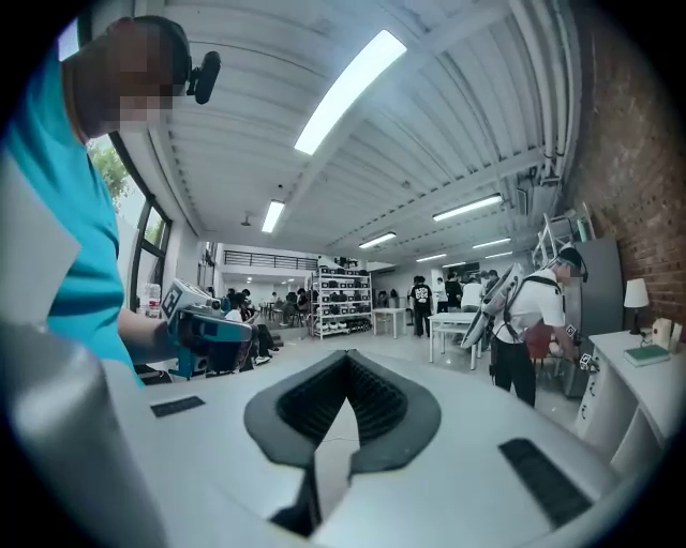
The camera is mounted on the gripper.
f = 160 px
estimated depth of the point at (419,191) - 2.51 meters
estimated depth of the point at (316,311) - 4.65 meters
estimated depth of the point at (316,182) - 2.31 meters
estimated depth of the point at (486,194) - 2.30 meters
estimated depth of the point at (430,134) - 1.39 meters
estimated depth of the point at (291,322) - 4.92 meters
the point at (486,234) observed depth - 4.12 meters
